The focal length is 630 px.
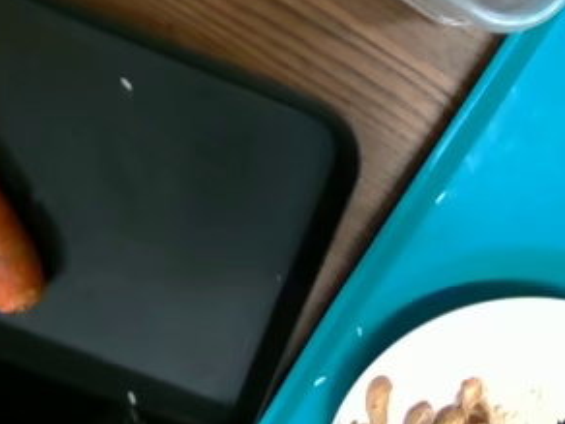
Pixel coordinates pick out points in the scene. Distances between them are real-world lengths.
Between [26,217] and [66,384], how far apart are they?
84 millimetres

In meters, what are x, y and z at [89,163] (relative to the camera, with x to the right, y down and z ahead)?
(-0.086, -0.022, 0.296)

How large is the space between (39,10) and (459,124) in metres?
0.187

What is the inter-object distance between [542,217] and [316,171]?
10.7 cm

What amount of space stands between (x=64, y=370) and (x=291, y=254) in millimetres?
126

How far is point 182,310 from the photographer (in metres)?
0.307

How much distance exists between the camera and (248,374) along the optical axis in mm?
311

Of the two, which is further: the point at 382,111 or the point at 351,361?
the point at 351,361

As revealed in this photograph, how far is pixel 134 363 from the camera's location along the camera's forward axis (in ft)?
1.035

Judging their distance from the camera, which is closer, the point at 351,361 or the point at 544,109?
the point at 544,109

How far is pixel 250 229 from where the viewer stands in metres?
0.296

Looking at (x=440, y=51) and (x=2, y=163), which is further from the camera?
(x=2, y=163)

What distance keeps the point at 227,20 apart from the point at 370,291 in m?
0.139

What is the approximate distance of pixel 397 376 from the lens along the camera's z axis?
302 millimetres

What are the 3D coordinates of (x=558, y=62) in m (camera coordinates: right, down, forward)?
(0.122, -0.066, 0.266)

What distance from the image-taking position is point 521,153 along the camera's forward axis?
276 mm

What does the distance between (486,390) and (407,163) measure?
0.383 feet

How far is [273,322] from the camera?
0.304 meters

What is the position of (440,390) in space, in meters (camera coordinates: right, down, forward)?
(0.077, 0.087, 0.299)

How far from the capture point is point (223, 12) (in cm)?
28.0

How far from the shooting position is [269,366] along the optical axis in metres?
0.305
